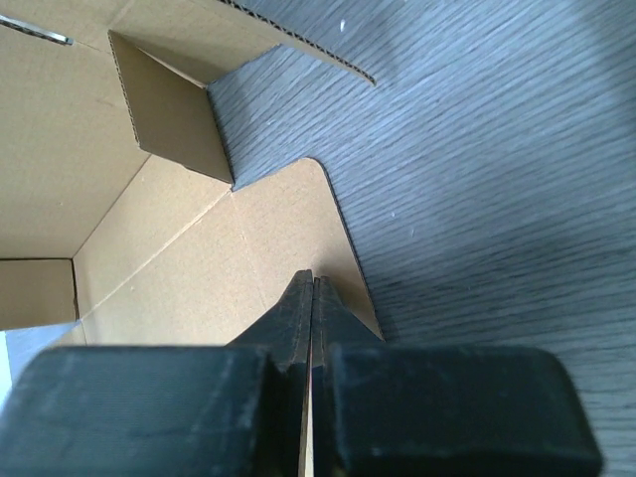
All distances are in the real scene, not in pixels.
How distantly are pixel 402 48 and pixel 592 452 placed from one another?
0.125m

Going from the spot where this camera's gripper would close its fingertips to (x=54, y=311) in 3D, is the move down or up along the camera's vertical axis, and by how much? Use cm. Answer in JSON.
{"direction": "down", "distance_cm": 4.6}

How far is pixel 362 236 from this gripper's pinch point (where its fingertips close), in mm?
27

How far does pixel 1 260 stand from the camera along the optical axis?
12.05 inches

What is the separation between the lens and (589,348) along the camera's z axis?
0.318ft

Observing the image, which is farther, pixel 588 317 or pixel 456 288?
pixel 456 288

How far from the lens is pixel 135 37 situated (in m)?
0.151

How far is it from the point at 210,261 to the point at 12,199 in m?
0.132

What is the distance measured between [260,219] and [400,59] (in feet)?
0.293

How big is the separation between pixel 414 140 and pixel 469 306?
55mm

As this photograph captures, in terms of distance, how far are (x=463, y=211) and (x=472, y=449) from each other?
0.095 m

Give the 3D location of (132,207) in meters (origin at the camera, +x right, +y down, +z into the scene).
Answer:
(-0.128, -0.021, 0.266)

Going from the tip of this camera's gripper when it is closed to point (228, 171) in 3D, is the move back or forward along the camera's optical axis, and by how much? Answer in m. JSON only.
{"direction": "forward", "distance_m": 0.040}

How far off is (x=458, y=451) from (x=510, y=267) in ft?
0.296

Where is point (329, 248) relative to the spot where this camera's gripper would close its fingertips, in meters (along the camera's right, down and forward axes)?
(0.007, -0.014, 0.003)

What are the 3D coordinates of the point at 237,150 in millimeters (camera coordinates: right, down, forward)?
(-40, -42, 188)

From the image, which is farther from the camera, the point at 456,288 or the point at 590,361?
the point at 456,288

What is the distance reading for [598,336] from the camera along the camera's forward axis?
0.313ft

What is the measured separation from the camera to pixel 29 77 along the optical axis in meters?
0.152

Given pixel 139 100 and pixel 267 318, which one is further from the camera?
pixel 139 100

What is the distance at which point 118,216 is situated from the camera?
0.923ft

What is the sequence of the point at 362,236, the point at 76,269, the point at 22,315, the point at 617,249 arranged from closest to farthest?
the point at 617,249
the point at 362,236
the point at 22,315
the point at 76,269

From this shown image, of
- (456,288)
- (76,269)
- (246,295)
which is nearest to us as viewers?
(456,288)

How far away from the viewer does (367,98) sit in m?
0.137

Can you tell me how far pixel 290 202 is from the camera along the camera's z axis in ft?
0.542

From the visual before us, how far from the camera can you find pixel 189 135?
172mm

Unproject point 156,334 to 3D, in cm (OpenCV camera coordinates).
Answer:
(-10.7, 6.3, 25.4)
